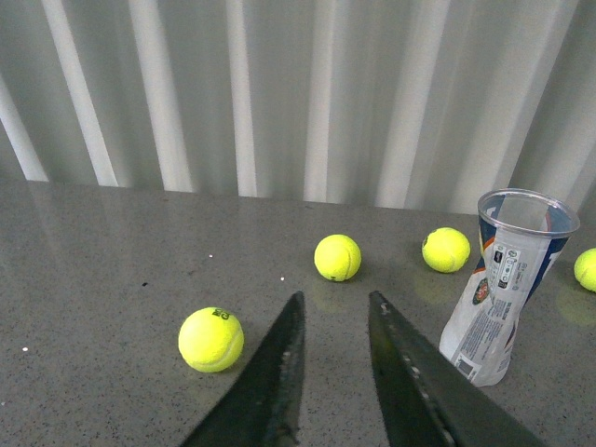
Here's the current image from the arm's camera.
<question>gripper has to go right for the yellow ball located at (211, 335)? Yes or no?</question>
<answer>No</answer>
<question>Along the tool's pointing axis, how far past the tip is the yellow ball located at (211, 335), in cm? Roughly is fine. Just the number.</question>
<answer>19</answer>
